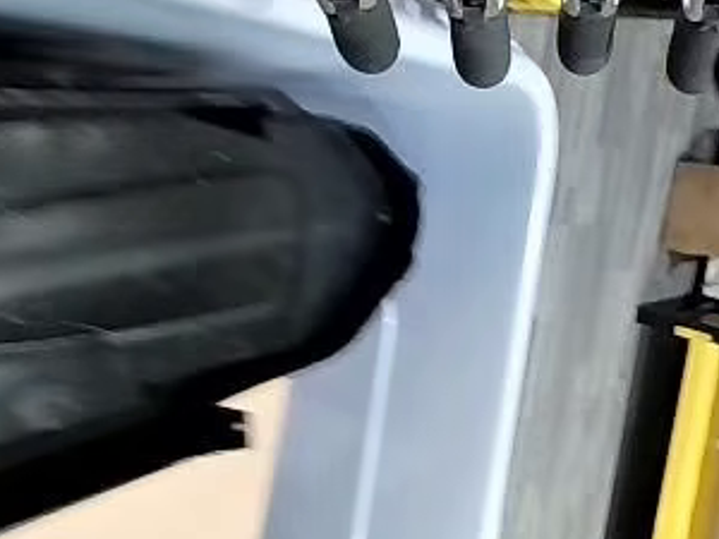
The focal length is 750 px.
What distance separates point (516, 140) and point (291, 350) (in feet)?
0.50

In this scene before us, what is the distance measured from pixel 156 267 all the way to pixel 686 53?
233 mm

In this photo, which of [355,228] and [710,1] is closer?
[710,1]

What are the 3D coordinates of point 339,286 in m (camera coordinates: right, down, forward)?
(-0.009, 0.008, 0.391)

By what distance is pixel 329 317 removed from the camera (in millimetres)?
393

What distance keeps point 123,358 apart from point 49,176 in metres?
0.08

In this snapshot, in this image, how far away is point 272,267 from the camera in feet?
1.19

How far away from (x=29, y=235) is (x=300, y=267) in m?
0.12

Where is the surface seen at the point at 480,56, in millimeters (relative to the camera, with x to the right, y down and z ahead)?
(28, -51, 174)

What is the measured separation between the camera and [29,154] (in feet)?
0.91

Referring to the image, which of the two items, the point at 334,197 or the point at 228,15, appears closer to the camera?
the point at 228,15

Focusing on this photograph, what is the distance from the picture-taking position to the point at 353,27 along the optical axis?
16.2cm

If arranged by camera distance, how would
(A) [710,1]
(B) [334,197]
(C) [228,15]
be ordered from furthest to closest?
(B) [334,197] → (C) [228,15] → (A) [710,1]

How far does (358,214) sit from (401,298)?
0.228 ft

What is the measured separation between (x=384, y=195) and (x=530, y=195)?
0.08m

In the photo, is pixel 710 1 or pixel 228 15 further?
pixel 228 15

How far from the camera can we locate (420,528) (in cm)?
45.3

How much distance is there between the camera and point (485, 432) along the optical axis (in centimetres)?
41.9

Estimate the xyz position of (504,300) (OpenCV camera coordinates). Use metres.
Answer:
(0.078, 0.017, 0.399)

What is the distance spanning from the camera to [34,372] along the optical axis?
0.993ft

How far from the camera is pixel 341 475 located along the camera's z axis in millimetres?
466

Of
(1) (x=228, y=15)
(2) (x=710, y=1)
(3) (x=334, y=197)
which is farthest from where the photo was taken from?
(3) (x=334, y=197)

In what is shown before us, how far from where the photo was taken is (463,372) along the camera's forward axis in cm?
42.0
